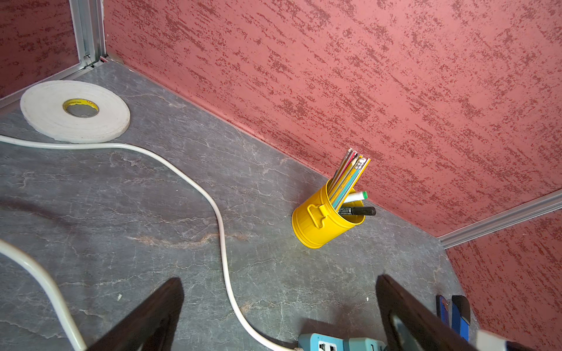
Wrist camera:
If the gripper moved sideways into the yellow pencil cup located at (319, 224), which side of the gripper, left or right, would trail behind the contact, as the camera sees it?
Answer: Left.
In the camera's view, which direction should the gripper travel to get farther from the yellow pencil cup located at (319, 224), right or left?
Answer: Left.
If you swept your eyes down from the top edge of the picture, which of the teal cube adapter located at (311, 340) or the yellow pencil cup located at (319, 224) would you come to first?
Answer: The yellow pencil cup.
